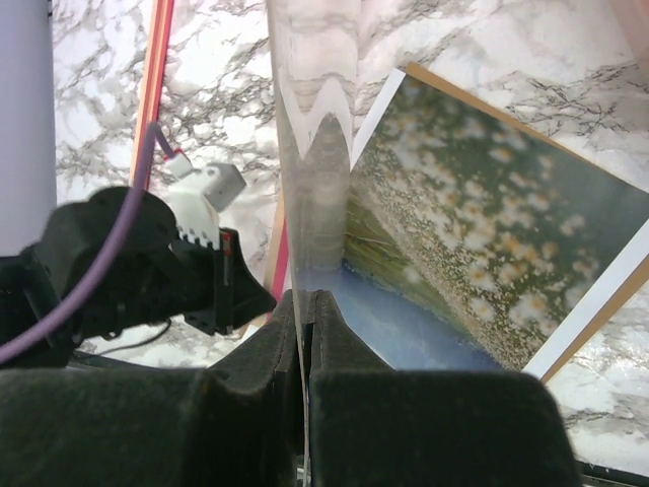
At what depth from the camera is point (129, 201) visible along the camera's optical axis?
25.9cm

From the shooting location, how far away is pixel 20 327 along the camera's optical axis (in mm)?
248

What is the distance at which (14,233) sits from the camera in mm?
740

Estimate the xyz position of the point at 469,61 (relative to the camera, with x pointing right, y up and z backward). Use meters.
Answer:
(0.145, 0.188, -0.404)

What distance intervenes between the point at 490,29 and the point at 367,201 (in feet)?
0.692

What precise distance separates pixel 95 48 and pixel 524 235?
2.458 ft

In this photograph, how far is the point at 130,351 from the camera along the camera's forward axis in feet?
2.190

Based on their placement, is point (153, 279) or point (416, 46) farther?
point (416, 46)

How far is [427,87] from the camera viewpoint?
42.1cm

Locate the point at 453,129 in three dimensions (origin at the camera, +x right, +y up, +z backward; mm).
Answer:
(131, 120, -409)

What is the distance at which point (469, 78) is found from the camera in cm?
40.4

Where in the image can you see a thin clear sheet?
(314, 152)

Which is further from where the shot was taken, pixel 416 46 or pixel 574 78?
pixel 416 46

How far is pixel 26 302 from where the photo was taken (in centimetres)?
25.9

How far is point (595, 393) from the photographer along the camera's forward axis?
36.2cm

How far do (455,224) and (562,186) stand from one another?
0.335 feet

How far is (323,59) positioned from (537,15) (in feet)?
0.750

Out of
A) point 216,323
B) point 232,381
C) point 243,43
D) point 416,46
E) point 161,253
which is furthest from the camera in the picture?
point 243,43
